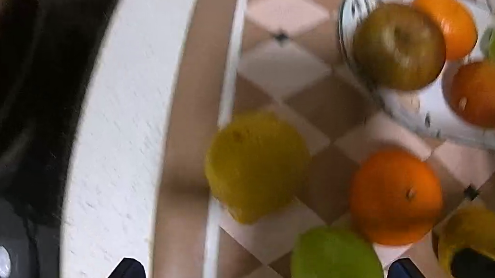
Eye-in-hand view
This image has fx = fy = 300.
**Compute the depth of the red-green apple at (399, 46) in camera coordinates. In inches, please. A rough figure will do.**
6 in

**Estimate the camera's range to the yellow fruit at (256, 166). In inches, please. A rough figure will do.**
6 in

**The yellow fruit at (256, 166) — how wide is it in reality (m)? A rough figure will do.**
0.06 m

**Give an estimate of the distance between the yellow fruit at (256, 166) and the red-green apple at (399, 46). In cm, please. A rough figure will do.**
11 cm

